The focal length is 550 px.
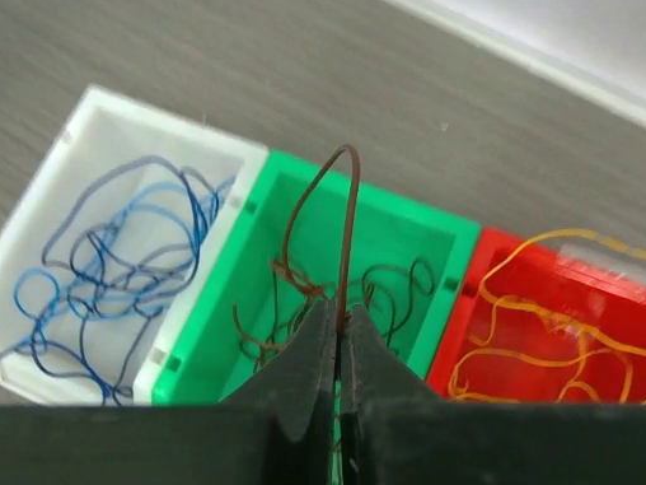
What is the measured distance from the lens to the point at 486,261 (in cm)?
27.1

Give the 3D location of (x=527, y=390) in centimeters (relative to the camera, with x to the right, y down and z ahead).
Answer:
(12.2, 8.8, 32.1)

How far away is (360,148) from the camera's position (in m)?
0.385

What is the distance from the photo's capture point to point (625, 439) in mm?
32

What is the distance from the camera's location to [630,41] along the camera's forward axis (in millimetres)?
347

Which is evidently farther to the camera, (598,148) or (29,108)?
(29,108)

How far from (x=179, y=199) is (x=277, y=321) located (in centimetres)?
11.0

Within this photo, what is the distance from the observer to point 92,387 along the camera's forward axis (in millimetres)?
319

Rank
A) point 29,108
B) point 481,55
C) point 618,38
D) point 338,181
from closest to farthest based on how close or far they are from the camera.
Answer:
point 338,181 → point 618,38 → point 481,55 → point 29,108

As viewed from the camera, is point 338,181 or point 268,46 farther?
point 268,46

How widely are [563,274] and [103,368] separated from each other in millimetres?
283

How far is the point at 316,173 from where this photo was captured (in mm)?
298

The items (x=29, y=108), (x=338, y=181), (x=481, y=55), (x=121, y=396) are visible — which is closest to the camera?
(x=338, y=181)

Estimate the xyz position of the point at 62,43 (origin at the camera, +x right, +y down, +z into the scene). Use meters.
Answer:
(-0.205, -0.157, 0.444)

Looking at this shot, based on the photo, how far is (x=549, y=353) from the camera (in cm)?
32.5

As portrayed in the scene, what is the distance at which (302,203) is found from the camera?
0.316 m

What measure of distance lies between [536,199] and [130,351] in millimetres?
281

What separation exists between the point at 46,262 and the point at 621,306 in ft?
1.041

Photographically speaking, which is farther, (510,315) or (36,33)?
(36,33)

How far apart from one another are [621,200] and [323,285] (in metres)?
0.203

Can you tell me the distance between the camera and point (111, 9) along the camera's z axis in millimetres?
448

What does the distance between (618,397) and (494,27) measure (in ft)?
0.887

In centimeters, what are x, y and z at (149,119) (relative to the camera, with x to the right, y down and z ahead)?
(-9.9, -7.1, 32.1)
